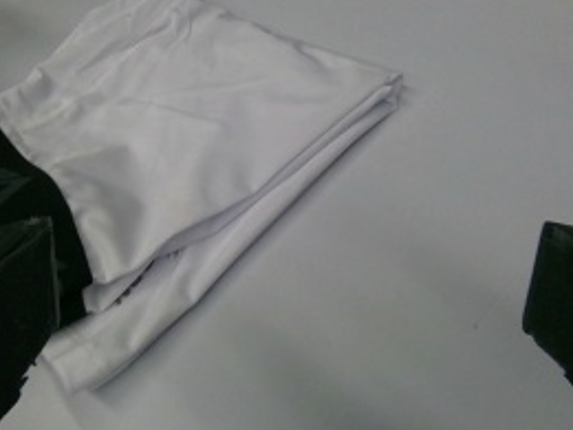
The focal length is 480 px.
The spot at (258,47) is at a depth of 29.6 centimeters.
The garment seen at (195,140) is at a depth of 25.5 centimeters.
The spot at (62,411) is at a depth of 17.5 centimeters.
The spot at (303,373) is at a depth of 17.0 centimeters.
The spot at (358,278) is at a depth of 19.1 centimeters.
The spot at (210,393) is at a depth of 17.0 centimeters.
